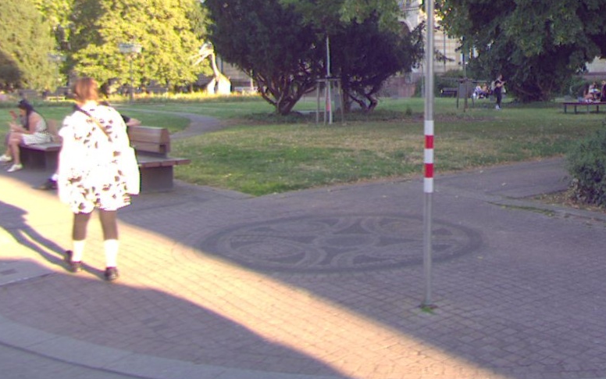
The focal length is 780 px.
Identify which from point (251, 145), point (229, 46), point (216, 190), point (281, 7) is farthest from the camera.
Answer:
point (229, 46)

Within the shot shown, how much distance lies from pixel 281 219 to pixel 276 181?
207 centimetres

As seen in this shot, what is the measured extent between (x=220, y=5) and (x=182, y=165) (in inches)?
464

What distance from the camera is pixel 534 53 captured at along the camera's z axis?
14.6 metres

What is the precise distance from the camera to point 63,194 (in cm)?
670

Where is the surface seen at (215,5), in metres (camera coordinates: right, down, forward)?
(-2.63, -5.43, 24.03)

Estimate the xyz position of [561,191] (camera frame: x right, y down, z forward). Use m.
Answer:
(3.38, 0.05, 9.83)

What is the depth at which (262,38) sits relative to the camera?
73.3 ft

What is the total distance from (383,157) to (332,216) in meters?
4.24

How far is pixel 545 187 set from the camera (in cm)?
1033

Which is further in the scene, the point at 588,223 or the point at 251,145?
the point at 251,145

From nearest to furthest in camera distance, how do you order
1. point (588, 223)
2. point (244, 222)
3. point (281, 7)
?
point (588, 223), point (244, 222), point (281, 7)

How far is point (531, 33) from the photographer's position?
14.2 metres

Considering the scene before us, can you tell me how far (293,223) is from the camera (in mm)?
8817

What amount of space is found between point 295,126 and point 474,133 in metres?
5.10

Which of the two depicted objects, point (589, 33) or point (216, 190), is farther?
point (589, 33)

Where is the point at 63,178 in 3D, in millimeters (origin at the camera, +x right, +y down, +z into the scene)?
(-1897, -105, 6714)

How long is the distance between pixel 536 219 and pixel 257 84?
63.6ft

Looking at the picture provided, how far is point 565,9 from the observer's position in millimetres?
13507

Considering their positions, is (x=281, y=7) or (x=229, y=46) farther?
(x=229, y=46)

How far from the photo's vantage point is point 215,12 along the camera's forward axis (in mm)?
24388

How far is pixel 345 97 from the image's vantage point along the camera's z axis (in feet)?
101

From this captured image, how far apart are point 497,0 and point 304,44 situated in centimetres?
765
